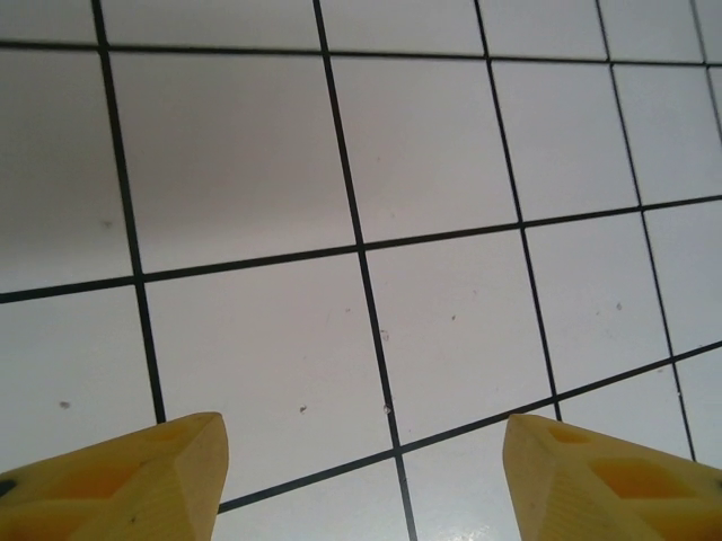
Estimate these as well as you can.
Query: Where along the depth axis is the surface at column 431, row 276, counting from the camera?
Result: About 23.0 cm
Query: If you measured from the camera, how much farther would the surface at column 281, row 41 be than the surface at column 135, row 464?
Result: About 14.5 cm
Query: So how far away from us is the surface at column 212, row 317 in this picture?
Result: About 19.1 cm
Query: Depth estimate for the surface at column 220, row 379, please.
Result: About 19.0 cm
Query: depth of the surface at column 44, row 289
Result: About 17.1 cm
Query: Depth to the surface at column 187, row 254, please.
Result: About 19.0 cm
Query: The surface at column 187, row 254 and the surface at column 212, row 317: distance?
Result: About 2.9 cm
